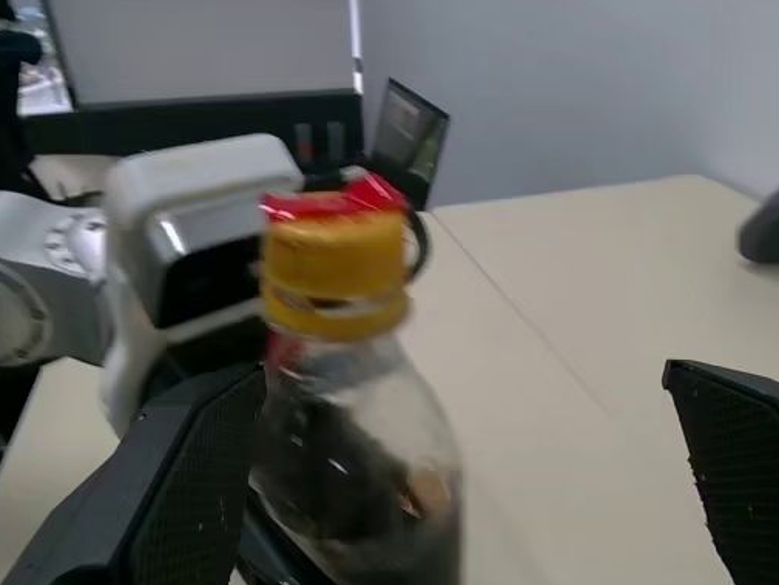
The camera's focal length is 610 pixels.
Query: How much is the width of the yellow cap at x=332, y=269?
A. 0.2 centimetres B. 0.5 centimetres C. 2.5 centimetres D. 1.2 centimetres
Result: C
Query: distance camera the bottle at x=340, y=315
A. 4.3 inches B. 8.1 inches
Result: A
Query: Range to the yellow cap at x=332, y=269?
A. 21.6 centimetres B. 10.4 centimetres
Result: B
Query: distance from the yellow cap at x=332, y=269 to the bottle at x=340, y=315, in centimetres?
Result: 0.9 centimetres.
